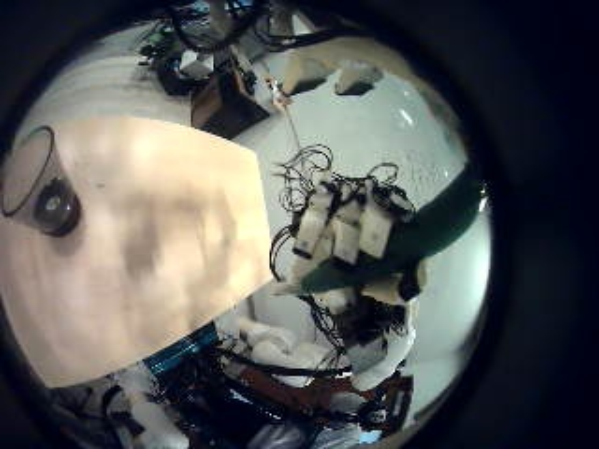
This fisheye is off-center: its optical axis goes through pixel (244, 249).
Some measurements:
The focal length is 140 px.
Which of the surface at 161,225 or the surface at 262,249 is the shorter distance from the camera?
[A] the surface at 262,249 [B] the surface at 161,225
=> B
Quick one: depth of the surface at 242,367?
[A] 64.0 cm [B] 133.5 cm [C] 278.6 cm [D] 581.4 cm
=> B
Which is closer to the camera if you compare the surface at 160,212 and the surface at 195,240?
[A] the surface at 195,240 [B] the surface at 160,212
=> B
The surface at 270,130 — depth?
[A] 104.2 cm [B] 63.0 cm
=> A
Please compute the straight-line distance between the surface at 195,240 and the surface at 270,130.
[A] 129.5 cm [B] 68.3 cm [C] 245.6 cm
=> A
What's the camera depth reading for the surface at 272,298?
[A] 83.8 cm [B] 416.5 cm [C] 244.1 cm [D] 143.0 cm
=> D
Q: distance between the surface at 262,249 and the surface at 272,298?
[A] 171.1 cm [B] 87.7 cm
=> B
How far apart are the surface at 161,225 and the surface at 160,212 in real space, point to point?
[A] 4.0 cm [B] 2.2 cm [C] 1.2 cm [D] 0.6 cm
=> A
